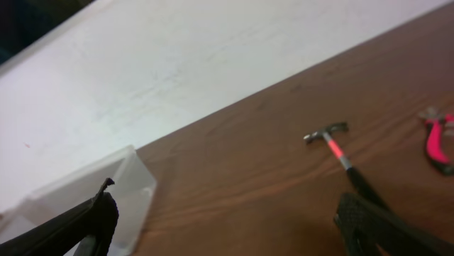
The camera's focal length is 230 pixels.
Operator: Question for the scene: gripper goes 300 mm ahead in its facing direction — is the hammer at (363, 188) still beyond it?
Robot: Nope.
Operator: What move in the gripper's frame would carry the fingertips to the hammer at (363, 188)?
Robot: 152 mm right, 95 mm down, 131 mm forward.
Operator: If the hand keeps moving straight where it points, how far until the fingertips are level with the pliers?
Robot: Around 182 mm.
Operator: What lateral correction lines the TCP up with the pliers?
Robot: 254 mm right.
